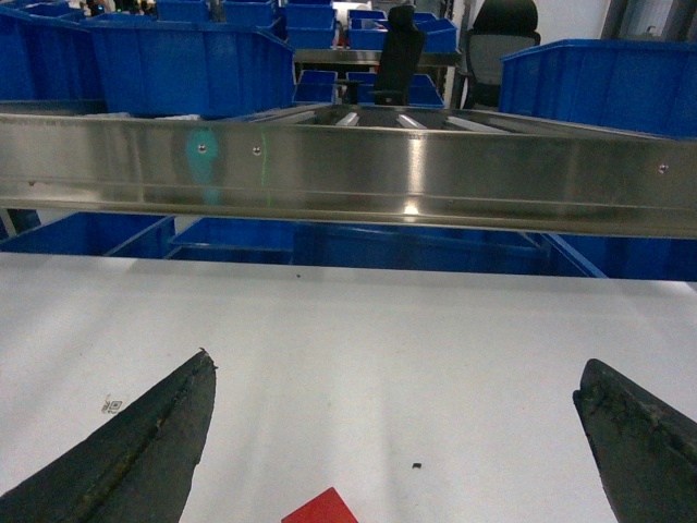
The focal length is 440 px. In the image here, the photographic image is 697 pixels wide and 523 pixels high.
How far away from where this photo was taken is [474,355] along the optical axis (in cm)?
41.2

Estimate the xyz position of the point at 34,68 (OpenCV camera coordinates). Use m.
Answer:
(-0.630, -0.396, 0.840)

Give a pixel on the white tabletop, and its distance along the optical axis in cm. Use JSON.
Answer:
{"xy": [436, 326], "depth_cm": 45.1}

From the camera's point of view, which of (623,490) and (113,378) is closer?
(623,490)

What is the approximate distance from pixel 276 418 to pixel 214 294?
7.63 inches

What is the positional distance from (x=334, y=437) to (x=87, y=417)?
0.636 feet

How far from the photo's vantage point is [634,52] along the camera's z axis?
32.48 inches

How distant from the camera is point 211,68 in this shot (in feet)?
2.903

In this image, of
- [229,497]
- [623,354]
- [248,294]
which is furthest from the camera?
[248,294]

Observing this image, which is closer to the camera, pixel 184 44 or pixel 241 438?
pixel 241 438

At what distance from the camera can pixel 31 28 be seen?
2.687 feet

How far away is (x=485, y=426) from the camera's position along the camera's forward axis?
0.342 meters

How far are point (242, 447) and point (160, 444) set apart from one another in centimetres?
26.6

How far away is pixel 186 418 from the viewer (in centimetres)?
8.4

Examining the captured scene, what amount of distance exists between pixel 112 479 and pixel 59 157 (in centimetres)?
49.8

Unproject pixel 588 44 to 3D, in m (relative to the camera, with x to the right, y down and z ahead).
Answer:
(0.433, -0.428, 0.814)

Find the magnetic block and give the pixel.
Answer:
(321,510)

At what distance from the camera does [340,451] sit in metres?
0.318

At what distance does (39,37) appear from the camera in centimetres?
83.8
